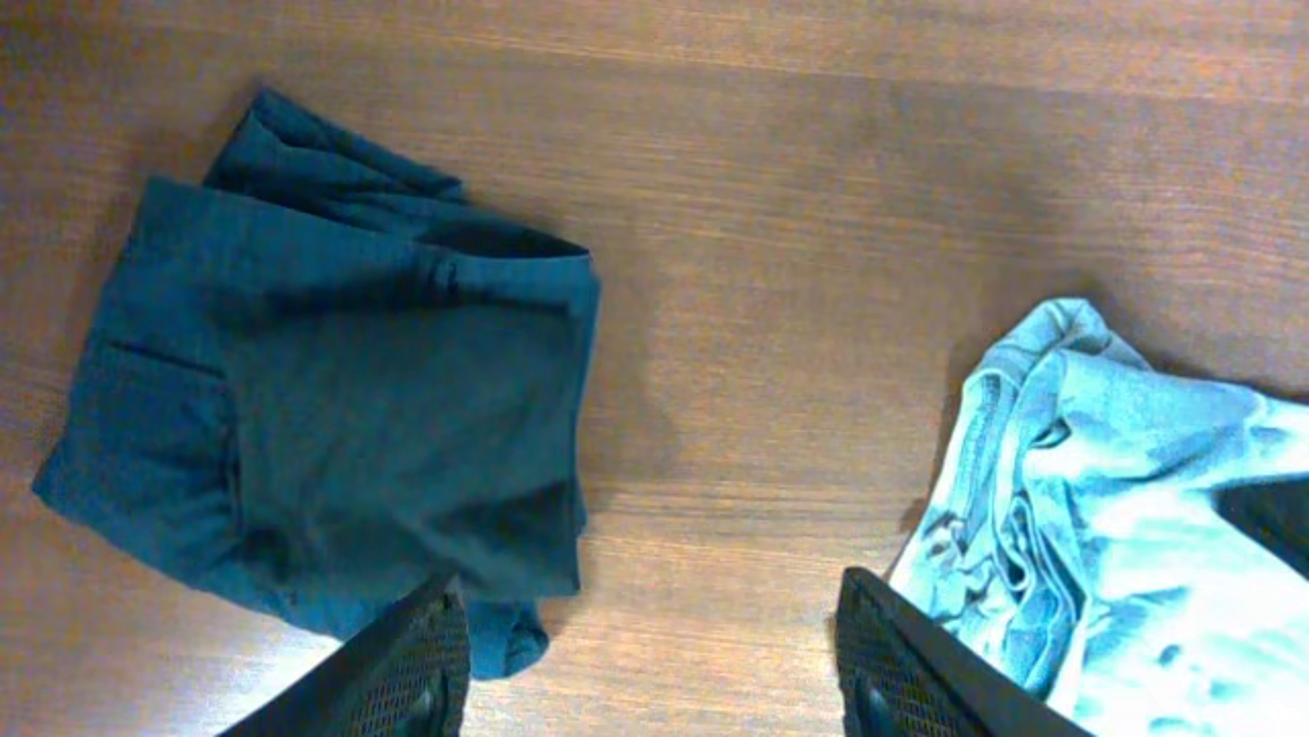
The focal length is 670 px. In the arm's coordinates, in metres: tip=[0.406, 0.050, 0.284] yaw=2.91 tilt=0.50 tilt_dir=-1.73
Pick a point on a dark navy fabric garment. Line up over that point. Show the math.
Dark navy fabric garment: at (320, 439)
Spot straight below the gripper: (673, 447)
Gap right in the image ≈ -0.167 m
Gap up in the image ≈ 0.007 m
Image right, in the arm's axes = (cos(yaw), sin(yaw)) = (cos(2.91), sin(2.91)) = (-0.973, 0.230)
Image up, in the arm's axes = (-sin(yaw), cos(yaw)) = (-0.230, -0.973)
Move = gap right * image right + gap up * image up = -0.167 * (-0.973, 0.230) + 0.007 * (-0.230, -0.973) = (0.161, -0.045) m
Goal = tip + move = (0.406, 0.050) + (0.161, -0.045) = (0.567, 0.005) m
Distance to move = sqrt(0.161^2 + (-0.045)^2) = 0.167 m
Lined up before the move (within 0.02 m)? 0.167 >= 0.02, so no
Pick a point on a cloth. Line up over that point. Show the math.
Cloth: at (1078, 566)
Spot straight below the gripper: (673, 447)
Gap right in the image ≈ 0.227 m
Gap up in the image ≈ -0.062 m
Image right, in the arm's axes = (cos(yaw), sin(yaw)) = (cos(2.91), sin(2.91)) = (-0.973, 0.230)
Image up, in the arm's axes = (-sin(yaw), cos(yaw)) = (-0.230, -0.973)
Move = gap right * image right + gap up * image up = 0.227 * (-0.973, 0.230) + (-0.062) * (-0.230, -0.973) = (-0.207, 0.113) m
Goal = tip + move = (0.406, 0.050) + (-0.207, 0.113) = (0.199, 0.163) m
Distance to move = sqrt((-0.207)^2 + 0.113^2) = 0.236 m
Lined up before the move (within 0.02 m)? 0.236 >= 0.02, so no
